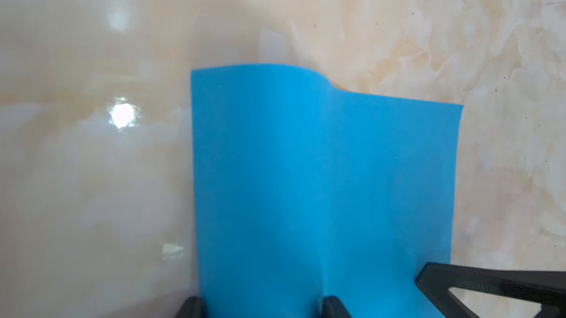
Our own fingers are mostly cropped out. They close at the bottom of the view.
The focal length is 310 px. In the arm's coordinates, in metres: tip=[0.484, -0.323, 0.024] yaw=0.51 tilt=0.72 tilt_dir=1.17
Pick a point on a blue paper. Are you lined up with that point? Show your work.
Blue paper: pixel (375, 206)
Going straight down, the gripper lands at: (265, 315)
Offset right in the picture ≈ 0.069 m
Offset up in the picture ≈ 0.019 m
Picture right, in the arm's axes = (cos(yaw), sin(yaw)) = (cos(0.51), sin(0.51)) = (0.873, 0.488)
Picture up, in the arm's axes = (-sin(yaw), cos(yaw)) = (-0.488, 0.873)
Move = offset right × picture right + offset up × picture up = 0.069 × (0.873, 0.488) + 0.019 × (-0.488, 0.873) = (0.051, 0.050) m
Target = tip + move = (0.484, -0.323) + (0.051, 0.050) = (0.535, -0.273) m
Distance to move = √(0.051² + 0.050²) = 0.071 m
Lined up (within 0.02 m)? 0.071 ≥ 0.02, so no
